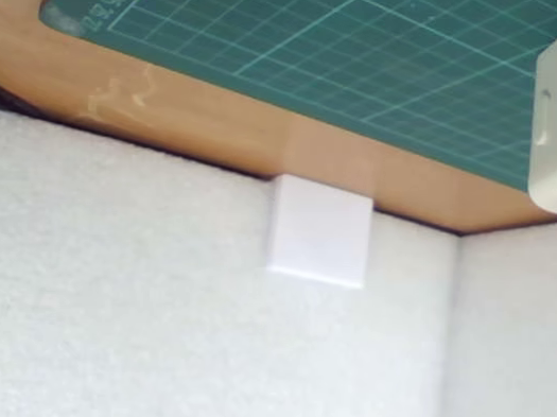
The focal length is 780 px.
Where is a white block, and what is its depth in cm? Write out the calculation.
Position in the image: (321, 214)
Endpoints: (310, 278), (326, 186)
Size in pixels = sqrt((326 - 310)^2 + (278 - 186)^2) = 93 px
Physical size: about 6.2 cm
Depth = focal length * physical size / size in pixels = 780 * 6.2 / 93 = 52.0 cm
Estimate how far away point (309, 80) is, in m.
0.354
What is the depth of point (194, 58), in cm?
34.9
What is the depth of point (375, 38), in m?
0.309
